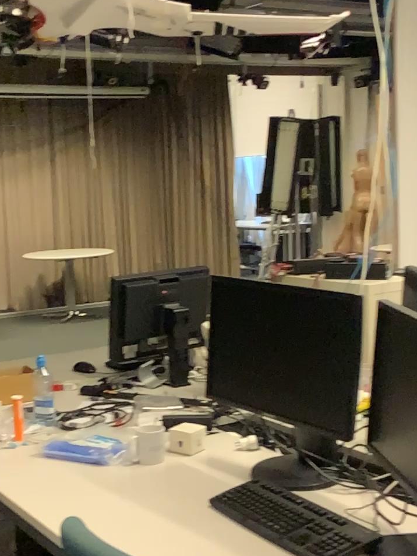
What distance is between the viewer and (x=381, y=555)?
1941 mm

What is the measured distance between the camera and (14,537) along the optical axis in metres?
2.51

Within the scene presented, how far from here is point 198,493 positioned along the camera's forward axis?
93.1 inches

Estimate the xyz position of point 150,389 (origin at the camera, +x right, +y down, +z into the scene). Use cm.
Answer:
(-22, 42, 348)

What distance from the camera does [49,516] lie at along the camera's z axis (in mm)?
2298

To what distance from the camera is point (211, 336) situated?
2.66m

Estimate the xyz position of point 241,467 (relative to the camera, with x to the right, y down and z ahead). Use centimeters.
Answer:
(9, 52, 253)

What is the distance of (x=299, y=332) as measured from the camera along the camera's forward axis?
239 centimetres

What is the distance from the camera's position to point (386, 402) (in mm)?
2054

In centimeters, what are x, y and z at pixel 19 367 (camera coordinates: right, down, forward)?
(-73, 35, 357)

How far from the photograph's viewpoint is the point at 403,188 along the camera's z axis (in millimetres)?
4849

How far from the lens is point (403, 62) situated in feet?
15.2
